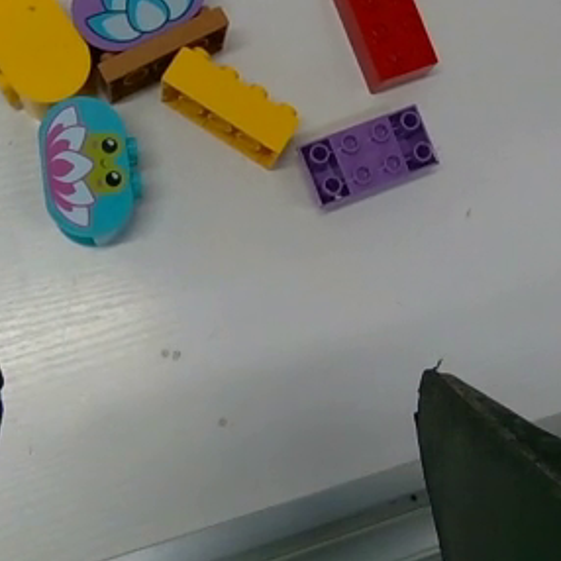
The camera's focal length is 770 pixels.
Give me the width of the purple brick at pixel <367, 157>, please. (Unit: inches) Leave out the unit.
1.3
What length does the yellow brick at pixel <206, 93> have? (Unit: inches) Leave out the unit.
2.5
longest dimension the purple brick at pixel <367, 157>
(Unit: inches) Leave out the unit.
2.4
